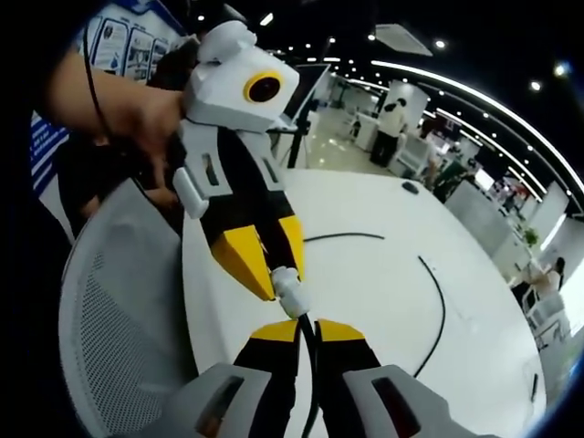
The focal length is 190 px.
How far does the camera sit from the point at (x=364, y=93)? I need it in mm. About 4646 millimetres from the camera.
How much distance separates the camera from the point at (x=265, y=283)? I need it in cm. It's 10.7 centimetres away.
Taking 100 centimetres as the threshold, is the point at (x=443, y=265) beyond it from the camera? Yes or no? No
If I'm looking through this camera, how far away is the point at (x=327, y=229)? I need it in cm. About 46.7 centimetres from the camera.
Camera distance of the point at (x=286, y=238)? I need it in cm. The depth is 13.1 centimetres.
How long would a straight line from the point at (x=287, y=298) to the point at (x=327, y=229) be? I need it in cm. It's about 36.5 centimetres.
